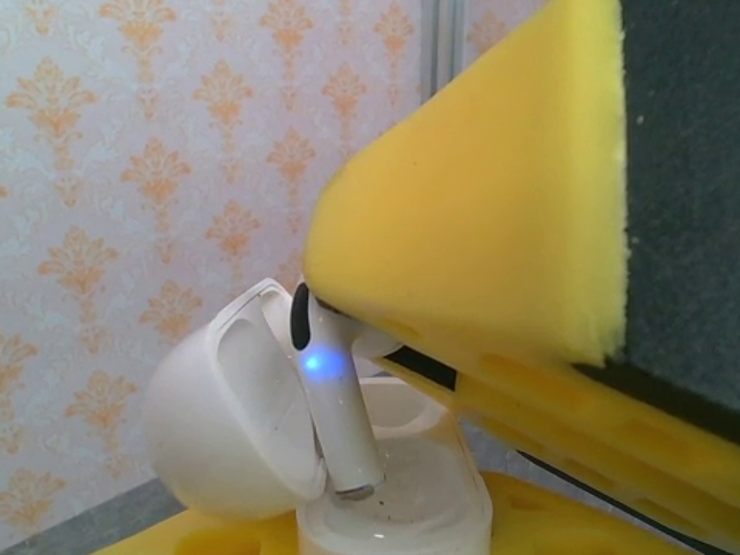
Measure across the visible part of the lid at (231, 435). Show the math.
True size ≈ 2.0 cm
Opposite edges: (209, 324), (248, 517)
Size in pixels = sqrt((248 - 209)^2 + (517 - 324)^2) = 197 px
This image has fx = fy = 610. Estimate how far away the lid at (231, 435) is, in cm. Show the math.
Distance from the camera = focal length * true size / size in pixels = 610 * 2.0 / 197 = 6.2 cm
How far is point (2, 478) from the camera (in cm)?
47.3
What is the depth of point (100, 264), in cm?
49.2
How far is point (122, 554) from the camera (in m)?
0.065
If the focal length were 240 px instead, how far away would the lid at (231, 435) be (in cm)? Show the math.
Distance from the camera = focal length * true size / size in pixels = 240 * 2.0 / 197 = 2.4 cm
